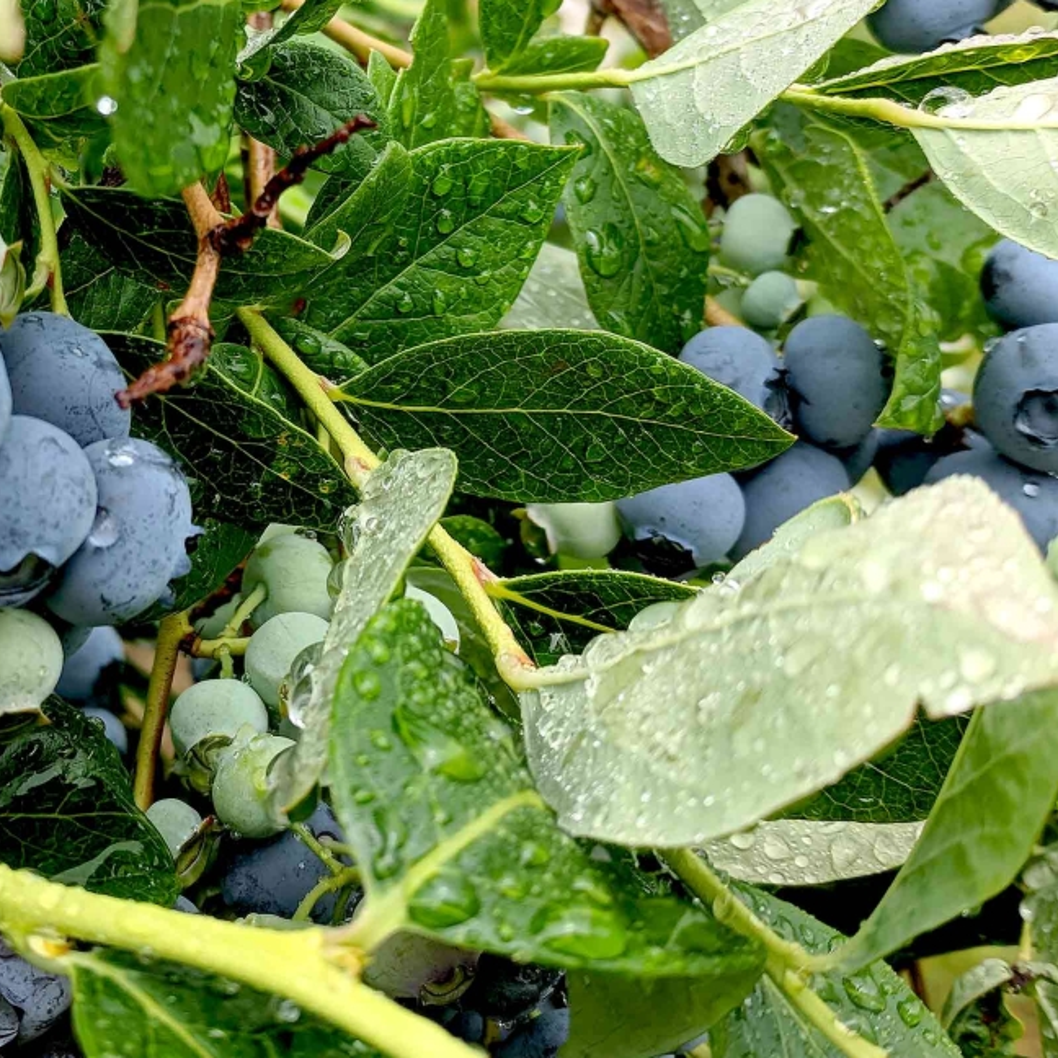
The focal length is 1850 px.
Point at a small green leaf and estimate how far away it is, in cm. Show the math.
Pixel: (800, 673)
Endpoints: (539, 784), (1042, 572)
Span in the image = √((1042 - 539)² + (784 - 572)²) = 546 px
Real span ≈ 3.3 cm
Depth = focal length × real span / span in the image = 1850 × 3.3 / 546 = 11.2 cm
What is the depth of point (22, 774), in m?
0.15
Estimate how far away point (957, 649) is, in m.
0.10
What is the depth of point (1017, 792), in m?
0.11
